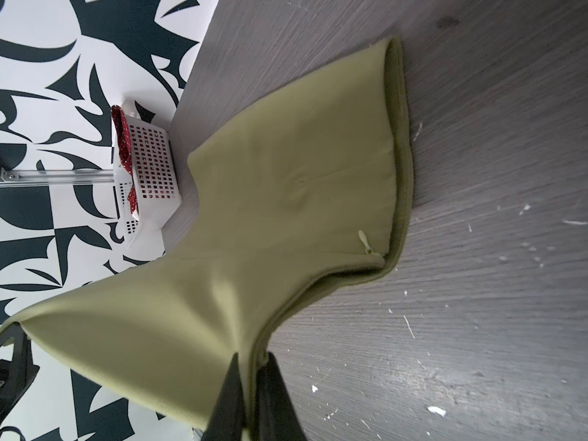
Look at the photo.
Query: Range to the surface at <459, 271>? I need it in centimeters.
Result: 18.0 cm
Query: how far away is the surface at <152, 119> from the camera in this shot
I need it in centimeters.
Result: 59.3 cm
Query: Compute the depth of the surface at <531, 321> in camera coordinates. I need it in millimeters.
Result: 159 mm
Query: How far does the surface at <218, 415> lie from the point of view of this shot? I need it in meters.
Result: 0.061 m
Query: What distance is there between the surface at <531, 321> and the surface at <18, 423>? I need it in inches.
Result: 37.7 in
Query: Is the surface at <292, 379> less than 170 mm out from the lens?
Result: nope
